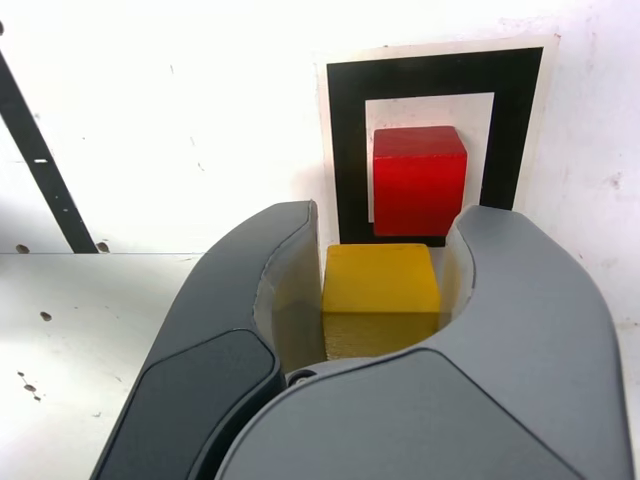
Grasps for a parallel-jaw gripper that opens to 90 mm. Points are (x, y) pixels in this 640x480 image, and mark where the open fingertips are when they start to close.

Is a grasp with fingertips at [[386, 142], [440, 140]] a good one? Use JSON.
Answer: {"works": false, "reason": "too_narrow"}

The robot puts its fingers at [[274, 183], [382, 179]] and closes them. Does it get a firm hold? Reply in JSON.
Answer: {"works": false, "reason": "finger_hits_object"}

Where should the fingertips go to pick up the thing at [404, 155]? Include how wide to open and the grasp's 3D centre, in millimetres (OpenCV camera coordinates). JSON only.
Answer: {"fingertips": [[351, 174], [475, 168]], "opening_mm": 62, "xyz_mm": [49, -36, 201]}

